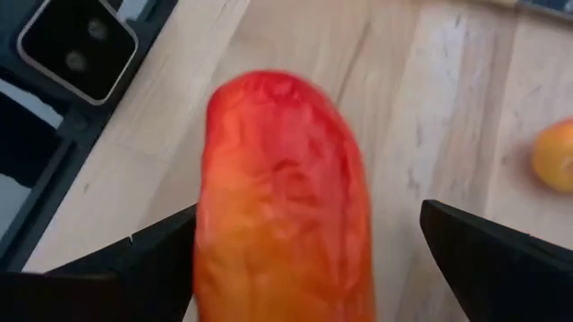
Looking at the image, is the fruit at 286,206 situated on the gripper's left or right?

Left.

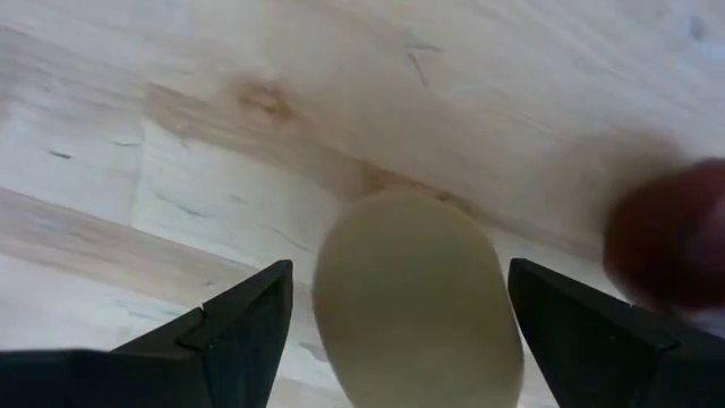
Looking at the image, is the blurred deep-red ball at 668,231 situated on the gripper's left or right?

Right.

